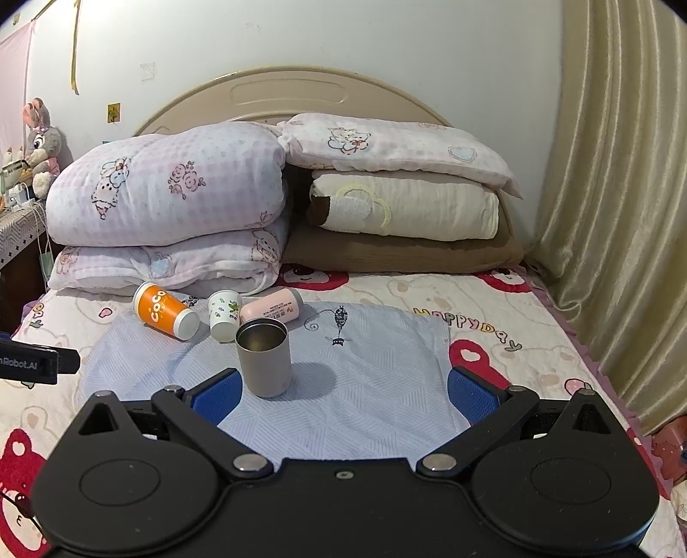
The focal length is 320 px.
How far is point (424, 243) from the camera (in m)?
0.802
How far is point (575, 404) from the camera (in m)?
0.072
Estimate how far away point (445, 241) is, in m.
0.803
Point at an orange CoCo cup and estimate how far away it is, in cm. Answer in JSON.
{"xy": [156, 307], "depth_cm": 53.0}
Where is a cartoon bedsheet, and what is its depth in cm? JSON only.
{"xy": [506, 338], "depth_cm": 64.6}
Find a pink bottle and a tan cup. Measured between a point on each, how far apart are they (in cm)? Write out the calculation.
Pink bottle: at (282, 304), depth ≈ 58.3 cm
Tan cup: at (270, 357), depth ≈ 41.5 cm
Gap across the image ≈ 6.8 cm
Depth gap = 58.3 - 41.5 = 16.8 cm
Distance = √(gap across the image² + depth gap²) = √(6.8² + 16.8²) = 18.1 cm
